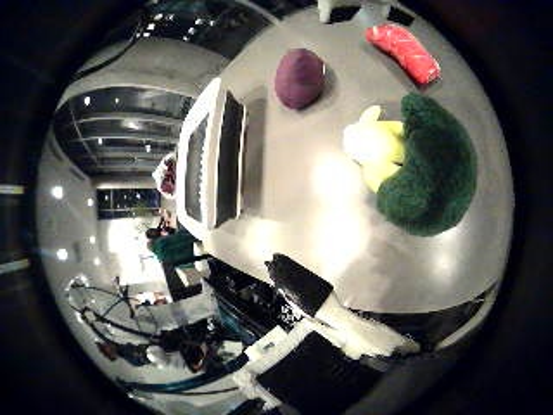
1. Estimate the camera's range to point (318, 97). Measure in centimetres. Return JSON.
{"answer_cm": 19}
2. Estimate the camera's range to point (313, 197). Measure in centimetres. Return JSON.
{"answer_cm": 21}
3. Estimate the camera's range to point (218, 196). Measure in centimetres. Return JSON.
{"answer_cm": 25}
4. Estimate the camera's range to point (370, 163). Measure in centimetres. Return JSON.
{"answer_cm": 12}
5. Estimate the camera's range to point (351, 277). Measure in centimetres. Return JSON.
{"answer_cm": 17}
